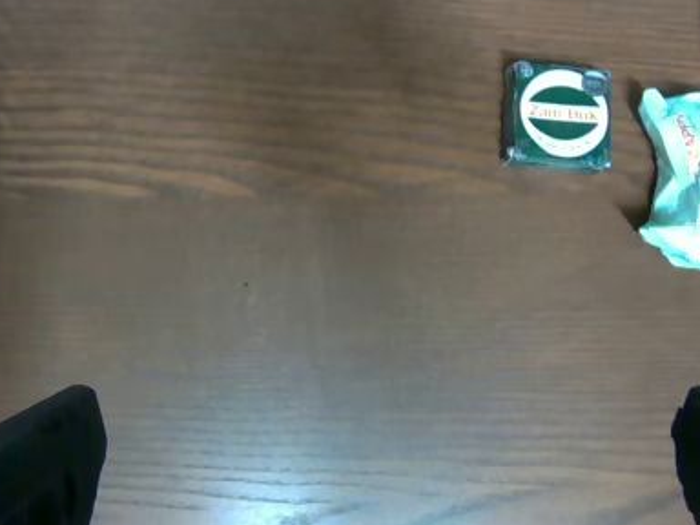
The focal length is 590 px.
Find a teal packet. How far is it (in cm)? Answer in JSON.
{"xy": [693, 228], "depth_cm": 35.5}
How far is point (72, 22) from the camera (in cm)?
36.9
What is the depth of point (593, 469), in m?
0.357
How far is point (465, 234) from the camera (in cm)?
37.2
